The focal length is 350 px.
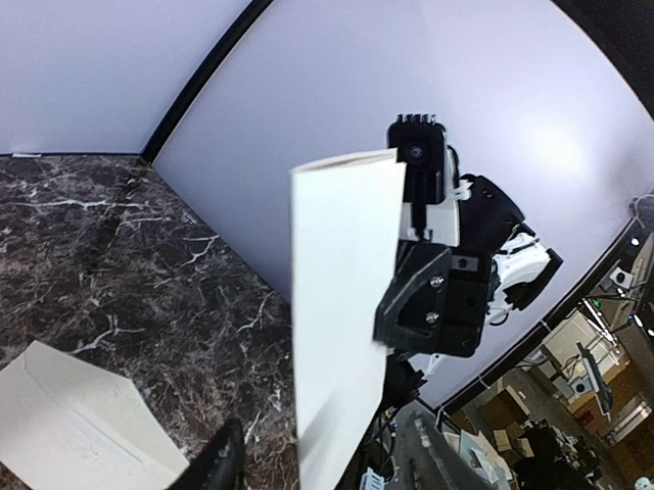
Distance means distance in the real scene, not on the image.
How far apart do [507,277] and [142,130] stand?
2.718ft

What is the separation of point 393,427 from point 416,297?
529mm

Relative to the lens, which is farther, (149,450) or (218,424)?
(218,424)

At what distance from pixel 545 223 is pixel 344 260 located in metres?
0.75

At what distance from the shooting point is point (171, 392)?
1.241 feet

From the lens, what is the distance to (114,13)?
439 mm

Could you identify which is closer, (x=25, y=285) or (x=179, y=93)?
(x=25, y=285)

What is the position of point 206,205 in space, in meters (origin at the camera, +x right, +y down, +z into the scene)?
(-0.279, -0.102, 0.846)

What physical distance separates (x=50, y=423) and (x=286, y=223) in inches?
25.12

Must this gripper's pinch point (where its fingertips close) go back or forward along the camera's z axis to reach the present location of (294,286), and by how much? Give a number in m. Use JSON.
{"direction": "back", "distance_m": 0.017}

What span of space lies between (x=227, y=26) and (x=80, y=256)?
24.87 inches

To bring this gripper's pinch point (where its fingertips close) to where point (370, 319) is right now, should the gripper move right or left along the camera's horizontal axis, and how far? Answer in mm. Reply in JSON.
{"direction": "right", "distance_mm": 18}

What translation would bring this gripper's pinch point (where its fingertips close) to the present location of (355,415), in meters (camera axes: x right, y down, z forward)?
(0.013, 0.018, 0.044)

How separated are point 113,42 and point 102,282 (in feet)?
1.42

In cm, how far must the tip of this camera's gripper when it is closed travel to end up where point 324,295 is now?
4.1

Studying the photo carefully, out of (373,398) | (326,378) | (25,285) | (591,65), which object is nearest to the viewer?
(326,378)

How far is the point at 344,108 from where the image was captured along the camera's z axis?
0.73 meters

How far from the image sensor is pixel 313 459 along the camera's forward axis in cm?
10.0

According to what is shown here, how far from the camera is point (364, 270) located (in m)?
0.12

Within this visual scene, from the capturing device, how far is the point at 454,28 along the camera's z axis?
628mm

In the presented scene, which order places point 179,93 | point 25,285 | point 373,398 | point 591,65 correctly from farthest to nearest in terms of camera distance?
point 179,93, point 591,65, point 25,285, point 373,398

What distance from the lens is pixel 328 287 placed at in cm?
9.1

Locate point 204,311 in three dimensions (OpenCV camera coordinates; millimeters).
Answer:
(-184, 106, 543)

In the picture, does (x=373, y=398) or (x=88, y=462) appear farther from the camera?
(x=88, y=462)

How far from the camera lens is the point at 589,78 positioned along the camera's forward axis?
562 millimetres

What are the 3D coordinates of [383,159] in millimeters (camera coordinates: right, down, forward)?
(23, -31, 122)

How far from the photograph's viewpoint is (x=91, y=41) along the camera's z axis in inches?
17.39
